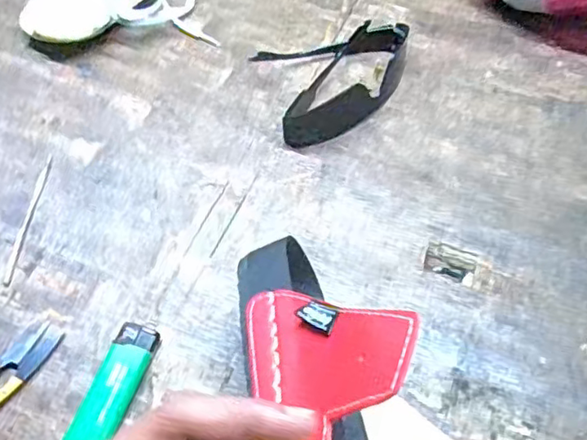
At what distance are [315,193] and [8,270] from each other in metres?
0.207

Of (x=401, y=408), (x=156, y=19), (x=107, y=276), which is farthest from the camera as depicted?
(x=156, y=19)

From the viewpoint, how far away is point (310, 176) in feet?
1.425

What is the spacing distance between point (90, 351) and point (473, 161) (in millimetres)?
290

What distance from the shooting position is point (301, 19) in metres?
0.535

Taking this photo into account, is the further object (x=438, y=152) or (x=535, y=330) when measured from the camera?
(x=438, y=152)

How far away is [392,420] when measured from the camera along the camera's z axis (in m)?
0.332

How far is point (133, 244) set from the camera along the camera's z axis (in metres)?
0.402

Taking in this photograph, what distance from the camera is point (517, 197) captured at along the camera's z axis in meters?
0.425

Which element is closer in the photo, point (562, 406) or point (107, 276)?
point (562, 406)

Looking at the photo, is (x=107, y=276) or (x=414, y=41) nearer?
(x=107, y=276)

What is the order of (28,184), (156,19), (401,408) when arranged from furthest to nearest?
(156,19), (28,184), (401,408)

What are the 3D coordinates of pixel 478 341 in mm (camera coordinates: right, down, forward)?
(110, 73, 365)

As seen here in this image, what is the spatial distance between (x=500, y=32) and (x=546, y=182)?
16.4 centimetres

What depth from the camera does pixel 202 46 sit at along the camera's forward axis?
0.513 meters

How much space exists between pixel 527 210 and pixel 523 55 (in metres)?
0.162

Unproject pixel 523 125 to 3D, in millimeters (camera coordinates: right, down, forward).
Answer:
(175, -72, 465)

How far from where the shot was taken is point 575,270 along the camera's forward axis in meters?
0.392

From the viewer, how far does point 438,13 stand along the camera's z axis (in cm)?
54.0

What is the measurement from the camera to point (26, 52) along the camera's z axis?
1.643ft

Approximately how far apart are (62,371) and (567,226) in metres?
0.333

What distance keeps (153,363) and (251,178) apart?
0.482ft

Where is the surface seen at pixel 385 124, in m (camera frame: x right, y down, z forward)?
(0.070, -0.073, 0.463)
